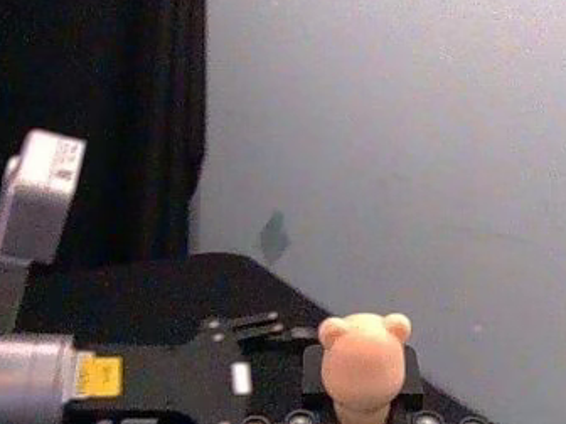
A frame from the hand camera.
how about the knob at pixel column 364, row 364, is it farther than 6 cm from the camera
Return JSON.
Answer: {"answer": true}
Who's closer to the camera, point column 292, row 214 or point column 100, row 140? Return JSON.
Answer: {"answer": "point column 292, row 214"}
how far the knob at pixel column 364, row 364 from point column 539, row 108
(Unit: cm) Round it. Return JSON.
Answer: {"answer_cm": 44}
